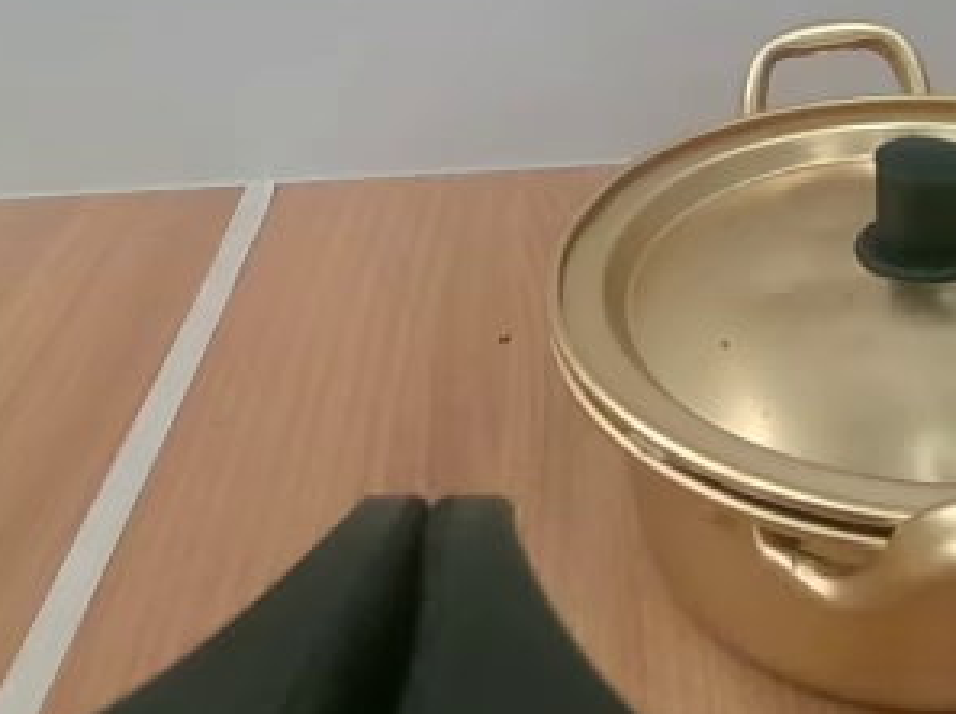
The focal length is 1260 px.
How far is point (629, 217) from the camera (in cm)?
31.1
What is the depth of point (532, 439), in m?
0.353
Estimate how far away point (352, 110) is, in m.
0.487
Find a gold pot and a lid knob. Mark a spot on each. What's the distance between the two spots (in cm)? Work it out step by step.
Gold pot: pixel (947, 368), depth ≈ 24.7 cm
Lid knob: pixel (925, 178), depth ≈ 26.0 cm
Difference in the image plane ≈ 3.8 cm
Depth difference = 26.0 - 24.7 = 1.3 cm
Total distance = √(difference in the image plane² + depth difference²) = √(3.8² + 1.3²) = 4.0 cm
